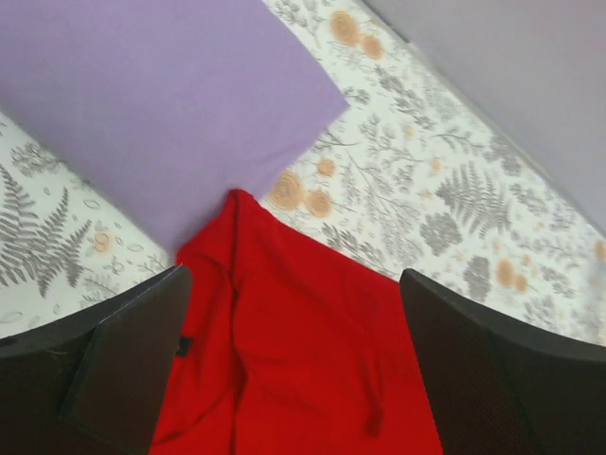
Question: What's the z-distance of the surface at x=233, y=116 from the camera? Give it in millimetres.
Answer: Looks like 317 millimetres.

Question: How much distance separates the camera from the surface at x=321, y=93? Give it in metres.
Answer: Looks like 0.365 metres.

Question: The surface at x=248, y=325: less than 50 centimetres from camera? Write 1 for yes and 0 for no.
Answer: 1

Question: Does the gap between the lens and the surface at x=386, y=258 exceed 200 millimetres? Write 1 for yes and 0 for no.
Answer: 1

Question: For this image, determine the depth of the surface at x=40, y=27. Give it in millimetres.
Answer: Looks like 255 millimetres.

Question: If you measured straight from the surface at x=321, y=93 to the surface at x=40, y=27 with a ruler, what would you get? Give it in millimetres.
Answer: Roughly 231 millimetres in a straight line.

